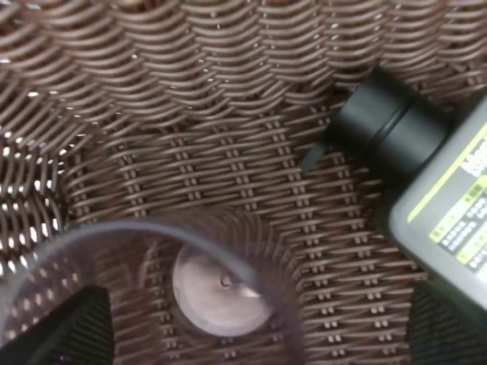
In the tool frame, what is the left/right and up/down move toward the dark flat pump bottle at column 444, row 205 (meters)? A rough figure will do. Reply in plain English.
That's 0.06m to the right and 0.01m up.

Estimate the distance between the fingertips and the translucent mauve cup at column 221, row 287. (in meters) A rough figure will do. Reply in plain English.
Something like 0.08m.

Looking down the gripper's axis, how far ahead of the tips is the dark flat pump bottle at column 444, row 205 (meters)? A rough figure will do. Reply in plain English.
0.03m from the fingertips.

